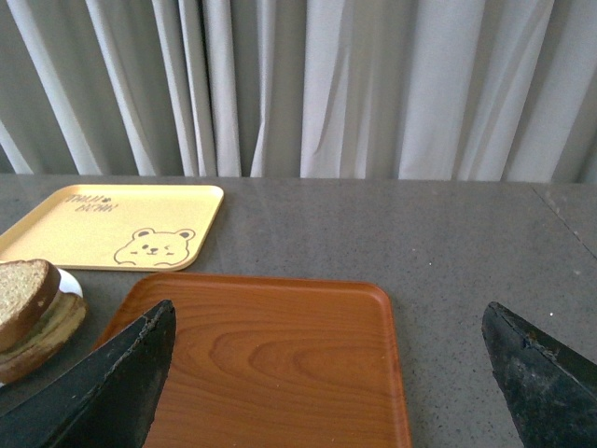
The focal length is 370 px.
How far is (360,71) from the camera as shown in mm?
584

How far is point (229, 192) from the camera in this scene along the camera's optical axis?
2.199ft

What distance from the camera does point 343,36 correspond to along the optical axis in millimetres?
539

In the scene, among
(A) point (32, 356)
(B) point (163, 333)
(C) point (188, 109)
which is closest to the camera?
(B) point (163, 333)

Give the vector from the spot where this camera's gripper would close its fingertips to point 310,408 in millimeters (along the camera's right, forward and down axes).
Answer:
(2, 229, 138)

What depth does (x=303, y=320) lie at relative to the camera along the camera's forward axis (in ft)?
1.355

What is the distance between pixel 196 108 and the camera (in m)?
0.638

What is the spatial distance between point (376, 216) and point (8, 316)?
1.569 feet

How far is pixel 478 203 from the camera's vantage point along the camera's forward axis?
628 millimetres

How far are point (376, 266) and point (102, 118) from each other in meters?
0.590

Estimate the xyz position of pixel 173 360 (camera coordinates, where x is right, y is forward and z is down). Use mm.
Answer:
(-126, 372, 133)

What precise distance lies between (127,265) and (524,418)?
0.506m

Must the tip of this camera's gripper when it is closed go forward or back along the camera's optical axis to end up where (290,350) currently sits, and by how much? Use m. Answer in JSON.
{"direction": "forward", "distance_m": 0.280}

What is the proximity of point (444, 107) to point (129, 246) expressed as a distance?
0.533 meters

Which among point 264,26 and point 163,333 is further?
point 264,26

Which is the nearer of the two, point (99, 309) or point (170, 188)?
point (99, 309)

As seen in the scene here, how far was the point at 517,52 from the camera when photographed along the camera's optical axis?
53.8 centimetres

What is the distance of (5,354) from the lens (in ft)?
1.042

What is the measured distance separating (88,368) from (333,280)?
39.3cm

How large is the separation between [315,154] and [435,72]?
231 mm

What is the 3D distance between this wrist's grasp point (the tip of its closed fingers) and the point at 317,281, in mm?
357

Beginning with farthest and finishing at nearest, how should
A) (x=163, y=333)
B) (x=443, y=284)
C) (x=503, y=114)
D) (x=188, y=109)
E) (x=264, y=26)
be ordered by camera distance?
(x=188, y=109)
(x=503, y=114)
(x=264, y=26)
(x=443, y=284)
(x=163, y=333)

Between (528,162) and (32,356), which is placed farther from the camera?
(528,162)

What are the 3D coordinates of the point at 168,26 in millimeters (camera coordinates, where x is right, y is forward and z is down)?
(-202, 570, -313)

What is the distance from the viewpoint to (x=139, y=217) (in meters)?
0.603

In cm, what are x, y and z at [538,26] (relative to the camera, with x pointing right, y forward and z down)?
(33.7, 51.7, -28.4)

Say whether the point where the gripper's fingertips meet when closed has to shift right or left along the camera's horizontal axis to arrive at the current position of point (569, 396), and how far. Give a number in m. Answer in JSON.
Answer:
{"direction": "right", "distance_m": 0.044}
